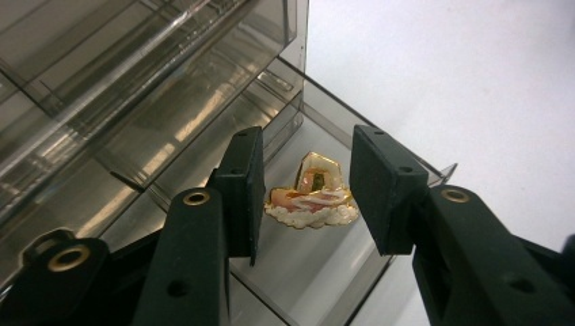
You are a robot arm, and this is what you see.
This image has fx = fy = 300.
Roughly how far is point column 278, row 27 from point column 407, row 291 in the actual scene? Around 5.3 inches
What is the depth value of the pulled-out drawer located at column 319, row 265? Around 6.0 inches
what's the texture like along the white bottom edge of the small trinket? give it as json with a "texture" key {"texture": "bumpy"}
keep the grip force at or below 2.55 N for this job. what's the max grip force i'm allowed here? 2.55 N
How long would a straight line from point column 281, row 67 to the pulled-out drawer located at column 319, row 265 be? Around 3.9 inches
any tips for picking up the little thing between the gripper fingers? grip it gently by its sides
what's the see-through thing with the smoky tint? it's a clear plastic organizer with drawers.
